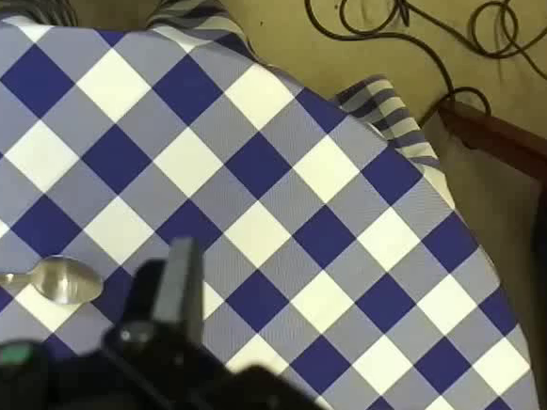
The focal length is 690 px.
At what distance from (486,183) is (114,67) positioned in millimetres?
1119

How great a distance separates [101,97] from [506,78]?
1.122m

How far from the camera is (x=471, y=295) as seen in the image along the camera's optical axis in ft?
2.130

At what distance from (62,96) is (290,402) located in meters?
0.490

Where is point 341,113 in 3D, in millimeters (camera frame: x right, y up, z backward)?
(57, 78, -583)

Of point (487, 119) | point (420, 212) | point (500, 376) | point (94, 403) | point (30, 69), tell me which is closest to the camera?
point (94, 403)

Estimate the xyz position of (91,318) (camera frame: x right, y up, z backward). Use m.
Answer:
(-0.154, -0.096, -0.583)

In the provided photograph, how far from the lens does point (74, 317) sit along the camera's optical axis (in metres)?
0.581

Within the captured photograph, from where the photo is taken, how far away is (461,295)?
2.124ft

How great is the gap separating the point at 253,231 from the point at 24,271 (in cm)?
19.1

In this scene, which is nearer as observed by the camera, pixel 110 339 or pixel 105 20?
pixel 110 339

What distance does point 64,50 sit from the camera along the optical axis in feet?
1.744

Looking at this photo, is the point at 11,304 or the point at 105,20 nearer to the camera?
the point at 11,304

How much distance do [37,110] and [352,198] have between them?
27.2 centimetres

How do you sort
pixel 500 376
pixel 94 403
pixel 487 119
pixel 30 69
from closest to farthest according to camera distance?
pixel 94 403, pixel 30 69, pixel 500 376, pixel 487 119

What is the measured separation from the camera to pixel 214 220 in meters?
0.584

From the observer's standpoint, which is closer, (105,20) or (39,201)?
(39,201)

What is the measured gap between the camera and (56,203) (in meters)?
0.557

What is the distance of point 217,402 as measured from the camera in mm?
93

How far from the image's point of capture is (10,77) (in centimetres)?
52.9

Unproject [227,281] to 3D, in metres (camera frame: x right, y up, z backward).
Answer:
(-0.040, -0.066, -0.598)

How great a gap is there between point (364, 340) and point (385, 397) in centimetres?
6.4

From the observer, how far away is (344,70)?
1.395 m
